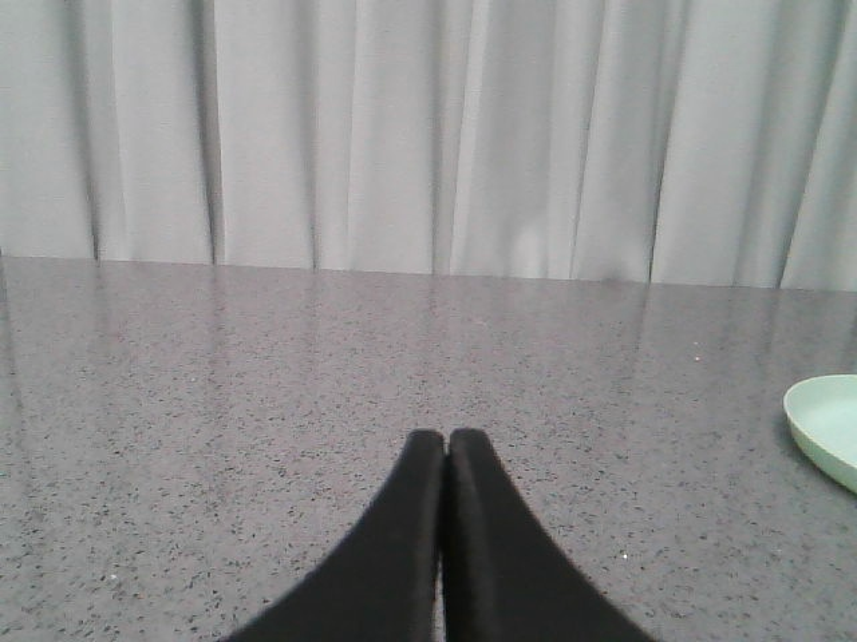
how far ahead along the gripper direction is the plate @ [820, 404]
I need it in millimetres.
285mm
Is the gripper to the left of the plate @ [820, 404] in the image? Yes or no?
yes
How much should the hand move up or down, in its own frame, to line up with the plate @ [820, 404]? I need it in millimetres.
down by 166mm
